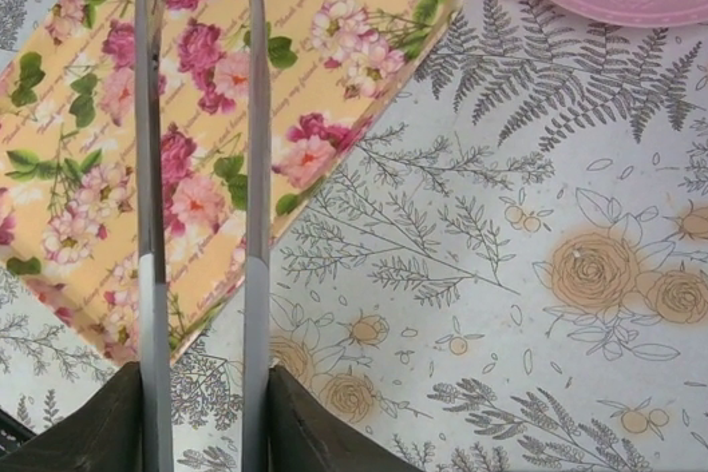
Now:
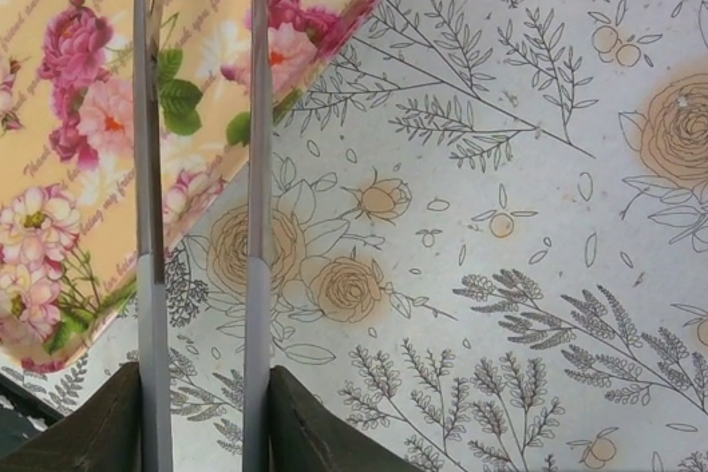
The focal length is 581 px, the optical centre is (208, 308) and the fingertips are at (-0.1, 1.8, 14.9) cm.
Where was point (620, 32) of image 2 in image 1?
[523, 209]
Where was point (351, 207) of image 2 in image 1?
[345, 337]
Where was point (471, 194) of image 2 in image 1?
[433, 324]
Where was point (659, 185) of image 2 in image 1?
[570, 312]
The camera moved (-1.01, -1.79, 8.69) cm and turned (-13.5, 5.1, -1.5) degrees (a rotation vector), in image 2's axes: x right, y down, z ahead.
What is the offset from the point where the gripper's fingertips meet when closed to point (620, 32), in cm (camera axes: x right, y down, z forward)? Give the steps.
In image 1: (523, 209)
Lens distortion: small
Without the rotation = (523, 209) rotated by (13.5, -5.1, 1.5) degrees = (482, 75)
Parallax in x = 482 − 620 = -138 px
Pixels from centre = 482 − 208 = 274 px
Depth = (focal length × move right − pixels from centre × move ahead) / parallax = (581 × (-1.01) − 274 × 8.69) / (-138) = (-586.81 − 2381.06) / (-138) = -2967.87 / (-138) = 21.5 cm
Right of the camera ≈ 15.5 cm
Down from the camera ≈ -10.4 cm
Offset = (right, down, depth) − fingertips = (15.5, -10.4, 21.5) − (-0.1, 1.8, 14.9) = (15.6, -12.2, 6.6) cm
Would the fingertips close on that exact spot? no
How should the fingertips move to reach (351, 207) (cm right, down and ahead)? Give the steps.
In image 1: (345, 337)
Lens distortion: small
Without the rotation = (345, 337) rotated by (13.5, -5.1, 1.5) degrees = (294, 202)
Parallax in x = 294 − 351 = -57 px
Pixels from centre = 294 − 208 = 86 px
Depth = (focal length × move right − pixels from centre × move ahead) / parallax = (581 × (-1.01) − 86 × 8.69) / (-57) = (-586.81 − 747.34) / (-57) = -1334.15 / (-57) = 23.4 cm
Right of the camera = (x − centre x) × depth / focal length = (351 − 208) × 23.4 / 581 = 5.8 cm
Down from the camera = (y − centre y) × depth / focal length = (207 − 308) × 23.4 / 581 = -4.1 cm
Offset = (right, down, depth) − fingertips = (5.8, -4.1, 23.4) − (-0.1, 1.8, 14.9) = (5.9, -5.9, 8.5) cm
Would the fingertips close on that exact spot? no
